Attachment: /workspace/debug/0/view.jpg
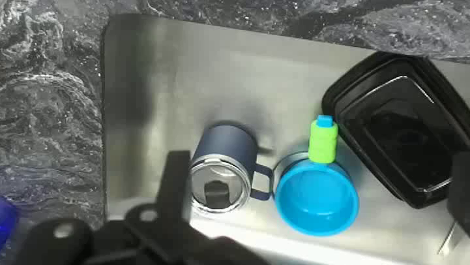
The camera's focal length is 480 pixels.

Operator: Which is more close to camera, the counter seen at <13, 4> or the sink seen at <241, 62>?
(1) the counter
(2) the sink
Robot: (1)
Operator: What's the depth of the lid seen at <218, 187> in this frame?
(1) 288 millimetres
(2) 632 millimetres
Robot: (2)
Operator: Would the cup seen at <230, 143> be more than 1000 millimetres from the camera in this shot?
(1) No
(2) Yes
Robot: (1)
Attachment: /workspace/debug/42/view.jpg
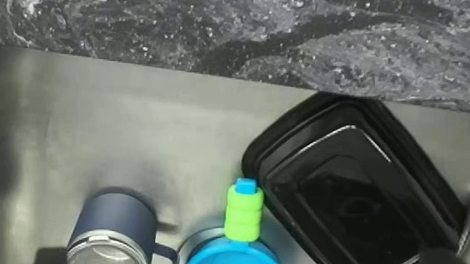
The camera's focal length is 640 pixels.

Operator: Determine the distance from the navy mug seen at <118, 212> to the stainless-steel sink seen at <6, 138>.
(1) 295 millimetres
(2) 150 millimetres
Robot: (2)
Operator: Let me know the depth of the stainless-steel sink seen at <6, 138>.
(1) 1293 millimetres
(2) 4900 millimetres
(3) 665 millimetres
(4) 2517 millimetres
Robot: (3)
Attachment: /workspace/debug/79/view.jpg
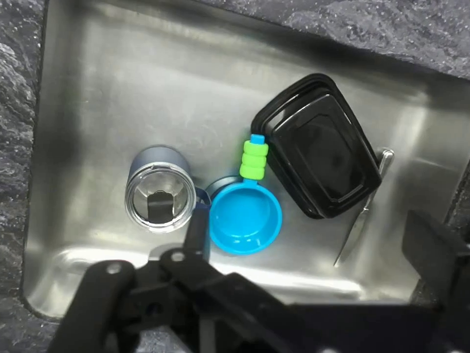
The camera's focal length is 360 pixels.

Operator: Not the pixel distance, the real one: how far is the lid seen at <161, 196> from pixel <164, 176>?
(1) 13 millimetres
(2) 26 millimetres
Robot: (2)
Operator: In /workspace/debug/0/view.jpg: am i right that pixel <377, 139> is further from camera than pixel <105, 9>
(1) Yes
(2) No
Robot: (1)
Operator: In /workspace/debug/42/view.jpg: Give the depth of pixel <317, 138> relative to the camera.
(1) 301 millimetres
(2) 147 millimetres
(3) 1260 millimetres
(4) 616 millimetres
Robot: (4)
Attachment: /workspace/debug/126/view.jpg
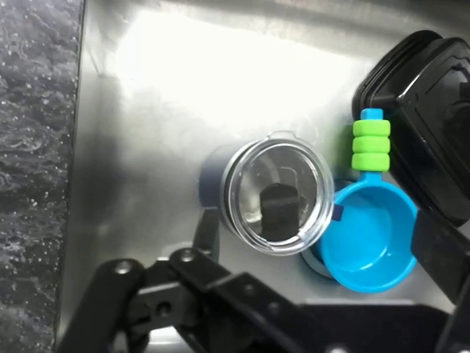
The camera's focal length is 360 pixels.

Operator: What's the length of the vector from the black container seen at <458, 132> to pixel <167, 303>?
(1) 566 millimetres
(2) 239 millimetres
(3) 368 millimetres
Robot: (3)
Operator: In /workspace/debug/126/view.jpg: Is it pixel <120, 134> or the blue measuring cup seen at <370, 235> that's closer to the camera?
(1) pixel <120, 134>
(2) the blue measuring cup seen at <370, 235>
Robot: (1)
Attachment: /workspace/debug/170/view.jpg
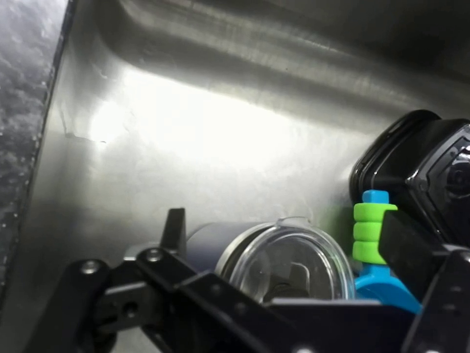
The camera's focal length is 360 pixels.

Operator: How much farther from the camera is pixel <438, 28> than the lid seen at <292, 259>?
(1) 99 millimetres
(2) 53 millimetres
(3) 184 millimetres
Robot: (1)
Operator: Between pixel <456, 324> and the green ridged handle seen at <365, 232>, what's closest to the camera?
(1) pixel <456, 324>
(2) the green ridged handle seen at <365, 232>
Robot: (1)
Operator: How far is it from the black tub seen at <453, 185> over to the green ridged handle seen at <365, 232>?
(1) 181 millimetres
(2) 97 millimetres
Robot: (2)
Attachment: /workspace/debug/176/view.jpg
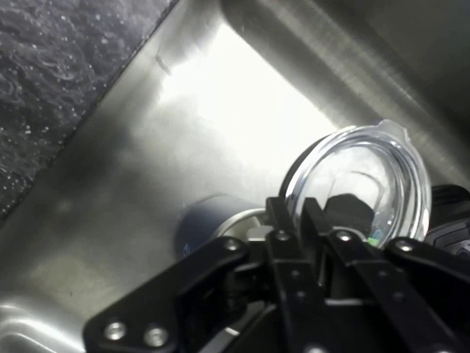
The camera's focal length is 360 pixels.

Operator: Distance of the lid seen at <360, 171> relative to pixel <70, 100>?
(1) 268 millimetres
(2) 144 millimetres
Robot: (2)
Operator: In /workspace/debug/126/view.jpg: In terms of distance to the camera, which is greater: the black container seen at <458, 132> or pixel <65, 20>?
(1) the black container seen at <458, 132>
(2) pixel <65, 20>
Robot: (1)
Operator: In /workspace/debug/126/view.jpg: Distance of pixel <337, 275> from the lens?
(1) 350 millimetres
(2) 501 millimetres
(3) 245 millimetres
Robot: (1)
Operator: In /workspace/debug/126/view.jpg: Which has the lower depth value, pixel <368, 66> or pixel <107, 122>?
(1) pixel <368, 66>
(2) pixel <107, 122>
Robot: (2)
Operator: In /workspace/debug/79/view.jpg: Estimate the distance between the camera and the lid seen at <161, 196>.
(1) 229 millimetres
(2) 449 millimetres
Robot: (2)
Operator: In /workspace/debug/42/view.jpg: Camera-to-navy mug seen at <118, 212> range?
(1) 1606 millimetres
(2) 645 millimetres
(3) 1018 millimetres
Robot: (2)
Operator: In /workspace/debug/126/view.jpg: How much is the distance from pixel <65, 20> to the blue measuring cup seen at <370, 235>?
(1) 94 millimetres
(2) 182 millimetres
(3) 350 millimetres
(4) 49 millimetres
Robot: (3)
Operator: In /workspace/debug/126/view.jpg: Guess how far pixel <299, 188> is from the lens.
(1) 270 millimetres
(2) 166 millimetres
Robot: (1)
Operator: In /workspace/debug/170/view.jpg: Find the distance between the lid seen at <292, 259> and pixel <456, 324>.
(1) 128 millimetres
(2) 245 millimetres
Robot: (1)
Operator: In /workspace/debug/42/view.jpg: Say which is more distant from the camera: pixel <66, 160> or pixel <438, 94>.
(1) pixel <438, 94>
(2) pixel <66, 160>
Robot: (2)
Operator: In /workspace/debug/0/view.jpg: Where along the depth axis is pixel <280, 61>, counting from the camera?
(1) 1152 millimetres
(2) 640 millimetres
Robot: (2)
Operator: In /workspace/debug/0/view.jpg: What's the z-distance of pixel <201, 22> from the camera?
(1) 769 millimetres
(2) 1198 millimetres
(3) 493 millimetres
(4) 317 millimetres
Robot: (3)
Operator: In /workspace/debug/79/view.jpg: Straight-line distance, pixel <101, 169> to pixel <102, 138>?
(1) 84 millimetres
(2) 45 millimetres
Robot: (2)
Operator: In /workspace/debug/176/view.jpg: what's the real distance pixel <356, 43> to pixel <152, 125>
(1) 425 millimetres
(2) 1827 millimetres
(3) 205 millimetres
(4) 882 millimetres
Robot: (3)
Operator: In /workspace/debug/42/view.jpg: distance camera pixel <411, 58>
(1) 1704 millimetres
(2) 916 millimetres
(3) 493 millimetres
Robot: (3)
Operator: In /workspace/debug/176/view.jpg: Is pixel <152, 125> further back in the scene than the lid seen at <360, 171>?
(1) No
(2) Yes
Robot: (2)
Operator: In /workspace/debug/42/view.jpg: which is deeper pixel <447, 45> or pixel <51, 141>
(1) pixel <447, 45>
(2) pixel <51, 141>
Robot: (2)
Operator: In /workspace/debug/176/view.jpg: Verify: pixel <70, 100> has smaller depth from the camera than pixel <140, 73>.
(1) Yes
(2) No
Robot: (1)
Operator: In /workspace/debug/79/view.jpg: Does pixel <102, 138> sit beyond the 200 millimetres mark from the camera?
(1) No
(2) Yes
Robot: (2)
